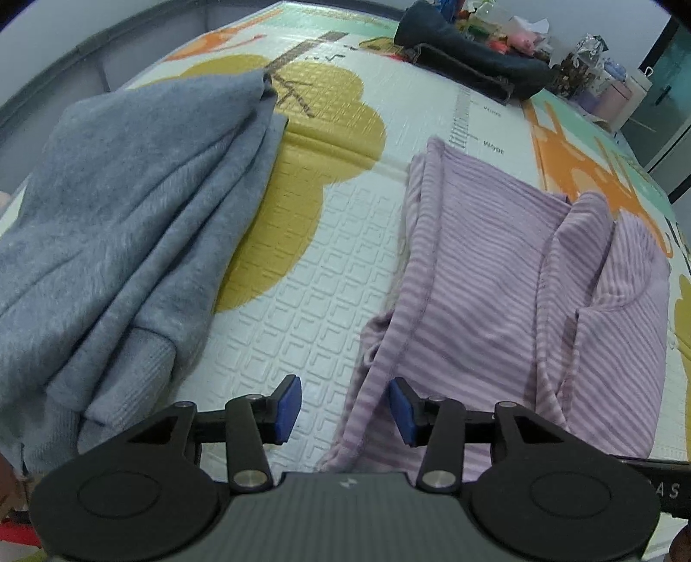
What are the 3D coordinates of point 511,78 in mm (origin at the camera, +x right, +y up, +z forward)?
(265, 365, 378)

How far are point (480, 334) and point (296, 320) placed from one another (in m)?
0.111

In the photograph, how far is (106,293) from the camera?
11.7 centimetres

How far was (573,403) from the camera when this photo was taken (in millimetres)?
178

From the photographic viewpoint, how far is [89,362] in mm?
106

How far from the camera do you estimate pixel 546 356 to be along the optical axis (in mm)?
186

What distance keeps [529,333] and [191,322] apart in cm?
20.6

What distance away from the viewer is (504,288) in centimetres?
20.5

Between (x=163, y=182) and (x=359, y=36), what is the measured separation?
0.530 metres

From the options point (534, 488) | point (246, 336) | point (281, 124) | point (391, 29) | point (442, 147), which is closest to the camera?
point (534, 488)

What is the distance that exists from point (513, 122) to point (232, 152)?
1.302ft

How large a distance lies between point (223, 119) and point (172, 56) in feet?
1.203

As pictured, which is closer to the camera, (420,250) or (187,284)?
(187,284)

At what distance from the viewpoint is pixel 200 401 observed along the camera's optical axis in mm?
159

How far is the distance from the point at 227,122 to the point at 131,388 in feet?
0.544

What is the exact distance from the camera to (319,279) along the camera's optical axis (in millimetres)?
204

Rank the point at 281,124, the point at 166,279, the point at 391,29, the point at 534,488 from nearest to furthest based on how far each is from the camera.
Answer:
the point at 534,488
the point at 166,279
the point at 281,124
the point at 391,29

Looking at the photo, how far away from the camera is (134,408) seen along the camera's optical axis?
0.106 metres

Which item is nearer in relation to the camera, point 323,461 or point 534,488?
point 534,488

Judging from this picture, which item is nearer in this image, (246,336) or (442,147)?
(246,336)

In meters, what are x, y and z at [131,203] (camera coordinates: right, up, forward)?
(-0.130, 0.060, 0.156)

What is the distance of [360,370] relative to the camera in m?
0.182

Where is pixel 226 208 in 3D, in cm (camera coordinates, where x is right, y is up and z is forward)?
(-7.0, 5.5, 17.3)
